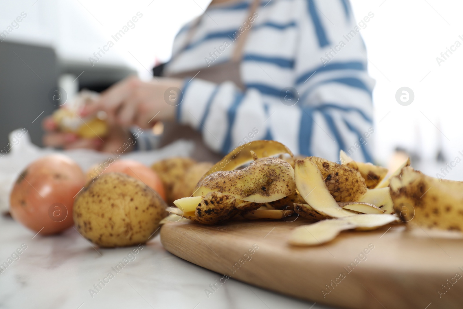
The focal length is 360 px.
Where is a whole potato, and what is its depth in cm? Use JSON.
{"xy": [117, 211], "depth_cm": 28.7}
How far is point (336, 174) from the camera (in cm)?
26.7
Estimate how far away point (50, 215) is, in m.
0.336
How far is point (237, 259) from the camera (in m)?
0.235
